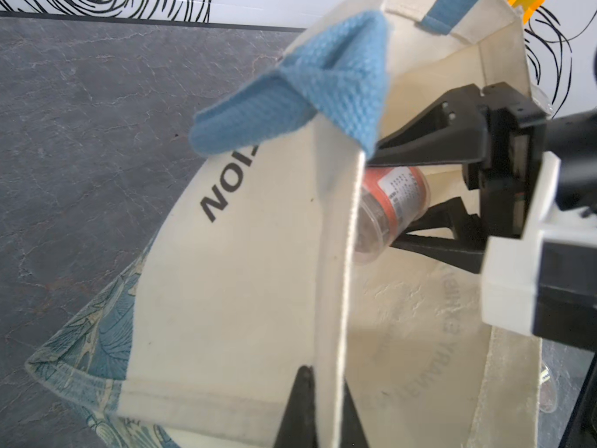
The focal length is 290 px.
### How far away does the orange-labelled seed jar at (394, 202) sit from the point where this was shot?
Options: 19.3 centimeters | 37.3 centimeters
19.3 centimeters

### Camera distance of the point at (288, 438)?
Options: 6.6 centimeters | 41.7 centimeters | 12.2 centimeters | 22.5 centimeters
6.6 centimeters

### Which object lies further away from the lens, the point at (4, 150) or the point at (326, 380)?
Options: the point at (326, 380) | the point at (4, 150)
the point at (4, 150)

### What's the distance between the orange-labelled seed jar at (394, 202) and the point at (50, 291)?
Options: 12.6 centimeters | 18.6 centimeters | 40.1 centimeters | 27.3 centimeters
27.3 centimeters

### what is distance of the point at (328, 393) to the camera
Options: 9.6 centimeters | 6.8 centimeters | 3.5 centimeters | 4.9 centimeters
6.8 centimeters

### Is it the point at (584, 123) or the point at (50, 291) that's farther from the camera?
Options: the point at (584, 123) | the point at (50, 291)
the point at (50, 291)

